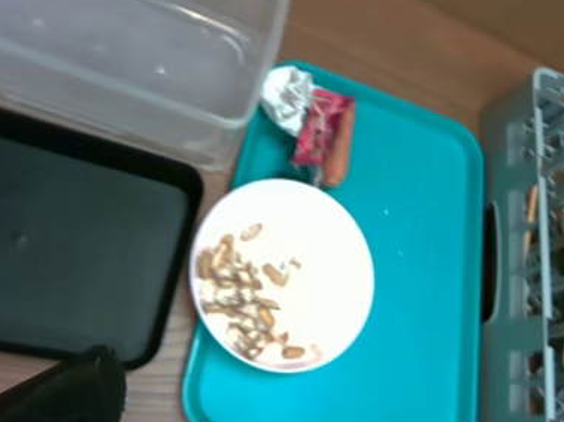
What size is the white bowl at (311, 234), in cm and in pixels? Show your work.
Actual span ≈ 18.6 cm
Opposite edges: (214, 207), (350, 343)
Span in the image = √((350 - 214)² + (343 - 207)²) = 192 px
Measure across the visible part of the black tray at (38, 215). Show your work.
Actual span ≈ 19.4 cm
Opposite edges: (10, 350), (42, 122)
Span in the image = √((42 - 10)² + (350 - 122)²) = 230 px
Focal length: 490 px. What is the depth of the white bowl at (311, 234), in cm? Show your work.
Distance = focal length × actual span / span in the image = 490 × 18.6 / 192 = 47.5 cm
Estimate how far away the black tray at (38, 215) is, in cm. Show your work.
Distance = focal length × actual span / span in the image = 490 × 19.4 / 230 = 41.3 cm
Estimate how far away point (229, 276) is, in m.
0.448
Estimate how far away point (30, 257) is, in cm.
40.7
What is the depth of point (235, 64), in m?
0.549
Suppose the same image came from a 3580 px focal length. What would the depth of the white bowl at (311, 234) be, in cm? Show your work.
Distance = focal length × actual span / span in the image = 3580 × 18.6 / 192 = 346.8 cm
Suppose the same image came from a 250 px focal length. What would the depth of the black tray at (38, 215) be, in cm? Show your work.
Distance = focal length × actual span / span in the image = 250 × 19.4 / 230 = 21.1 cm
